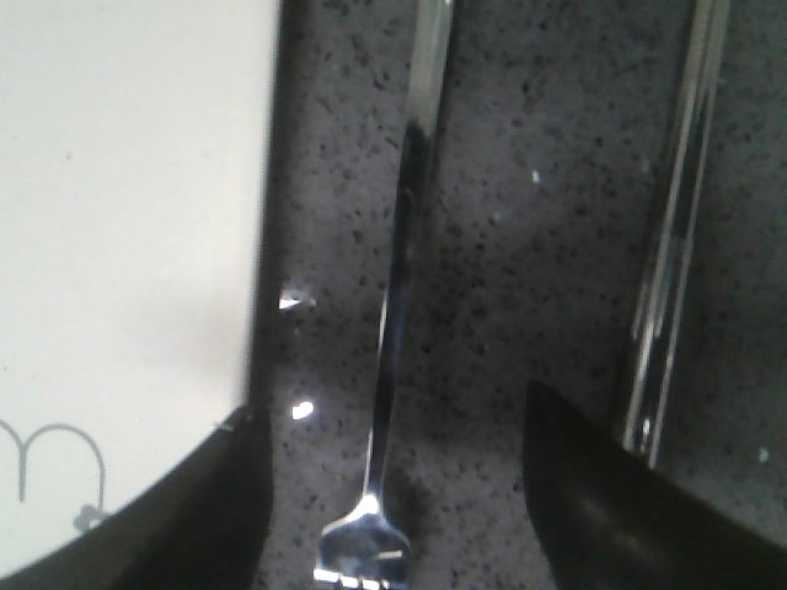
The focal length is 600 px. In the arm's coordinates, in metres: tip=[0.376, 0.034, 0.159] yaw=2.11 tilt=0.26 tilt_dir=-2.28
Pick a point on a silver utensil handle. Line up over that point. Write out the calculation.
Silver utensil handle: pixel (438, 25)
Going straight down, the gripper lands at: (417, 380)
Offset right in the image ≈ 0.008 m
Offset up in the image ≈ 0.089 m
Image right, in the arm's axes = (cos(yaw), sin(yaw)) = (cos(2.11), sin(2.11)) = (-0.513, 0.858)
Image up, in the arm's axes = (-sin(yaw), cos(yaw)) = (-0.858, -0.513)
Move = offset right × image right + offset up × image up = 0.008 × (-0.513, 0.858) + 0.089 × (-0.858, -0.513) = (-0.080, -0.039) m
Goal = tip + move = (0.376, 0.034) + (-0.080, -0.039) = (0.296, -0.005) m
Length of the move = √((-0.080)² + (-0.039)²) = 0.089 m
Lined up before moving (within 0.02 m)? 0.089 ≥ 0.02, so no
